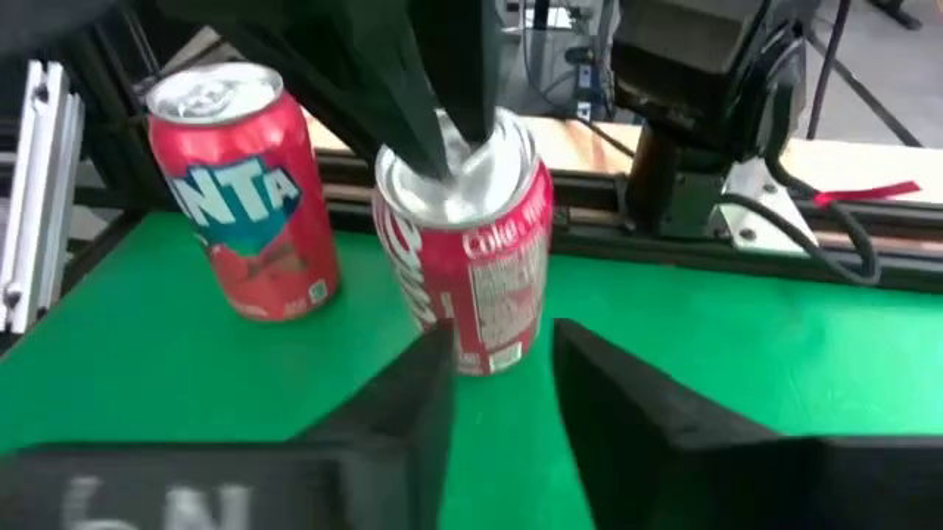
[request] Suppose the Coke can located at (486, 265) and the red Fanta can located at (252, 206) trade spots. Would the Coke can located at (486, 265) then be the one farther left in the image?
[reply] Yes.
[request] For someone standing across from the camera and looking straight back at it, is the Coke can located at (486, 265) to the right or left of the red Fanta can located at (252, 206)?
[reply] Left.
